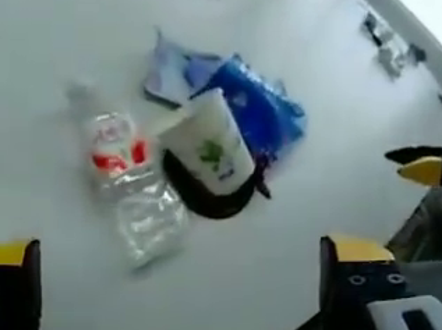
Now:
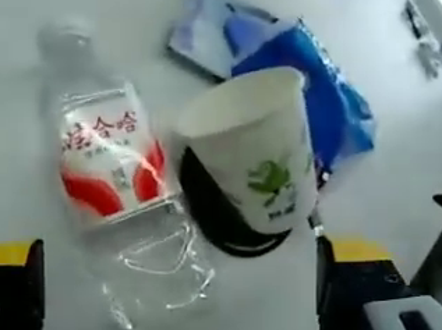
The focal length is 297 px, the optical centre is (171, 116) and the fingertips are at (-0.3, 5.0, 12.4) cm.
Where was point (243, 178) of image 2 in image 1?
[196, 155]
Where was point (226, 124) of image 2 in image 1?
[179, 122]
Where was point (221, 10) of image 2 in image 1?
[180, 59]
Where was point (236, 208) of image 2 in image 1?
[199, 180]
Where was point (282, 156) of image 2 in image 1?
[214, 136]
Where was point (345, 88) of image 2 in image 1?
[278, 98]
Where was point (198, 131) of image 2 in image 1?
[161, 130]
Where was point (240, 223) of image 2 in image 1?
[206, 193]
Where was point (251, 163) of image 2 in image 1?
[197, 143]
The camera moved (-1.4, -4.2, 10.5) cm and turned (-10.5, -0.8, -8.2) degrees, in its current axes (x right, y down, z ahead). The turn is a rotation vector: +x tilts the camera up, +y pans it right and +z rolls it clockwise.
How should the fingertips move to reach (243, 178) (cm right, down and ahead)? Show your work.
Same point in image 1: (196, 155)
Lens distortion: small
Without the rotation = (196, 155) rotated by (10.5, 0.8, 8.2) degrees = (198, 104)
Parallax in y = 104 - 178 = -74 px
Pixels from centre = 104 - 116 = -12 px
Depth = (focal length * move down - pixels from centre * move ahead) / parallax = (297 * (-4.2) - (-12) * 10.5) / (-74) = (-1247.4 - (-126)) / (-74) = -1121.4 / (-74) = 15.2 cm
Right of the camera: about 3.8 cm
Down from the camera: about 3.3 cm
From the fingertips = (right, down, depth) - fingertips = (3.8, 3.3, 15.2) - (-0.3, 5.0, 12.4) = (4.1, -1.7, 2.8) cm
Is that point where the fingertips would close? no
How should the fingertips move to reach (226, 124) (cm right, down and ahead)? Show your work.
Same point in image 1: (179, 122)
Lens distortion: small
Without the rotation = (179, 122) rotated by (10.5, 0.8, 8.2) degrees = (186, 69)
Parallax in y = 69 - 124 = -55 px
Pixels from centre = 69 - 116 = -47 px
Depth = (focal length * move down - pixels from centre * move ahead) / parallax = (297 * (-4.2) - (-47) * 10.5) / (-55) = (-1247.4 - (-493.5)) / (-55) = -753.9 / (-55) = 13.7 cm
Right of the camera = (x - centre x) * depth / focal length = (226 - 171) * 13.7 / 297 = 2.5 cm
Down from the camera = (y - centre y) * depth / focal length = (124 - 116) * 13.7 / 297 = 0.4 cm
From the fingertips = (right, down, depth) - fingertips = (2.5, 0.4, 13.7) - (-0.3, 5.0, 12.4) = (2.8, -4.6, 1.3) cm
Is that point where the fingertips would close? no
